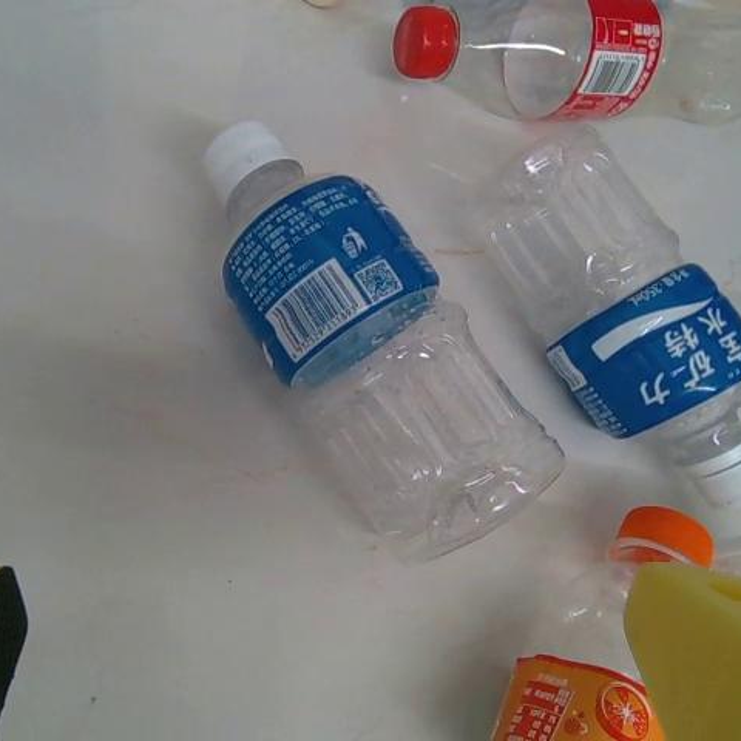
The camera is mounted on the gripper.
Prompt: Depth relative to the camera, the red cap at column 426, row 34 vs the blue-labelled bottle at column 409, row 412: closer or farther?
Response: farther

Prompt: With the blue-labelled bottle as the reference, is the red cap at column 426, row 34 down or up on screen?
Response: up

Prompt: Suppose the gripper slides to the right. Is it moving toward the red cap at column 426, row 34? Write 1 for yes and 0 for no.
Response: 1

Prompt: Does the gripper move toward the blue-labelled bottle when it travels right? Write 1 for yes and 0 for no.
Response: 1

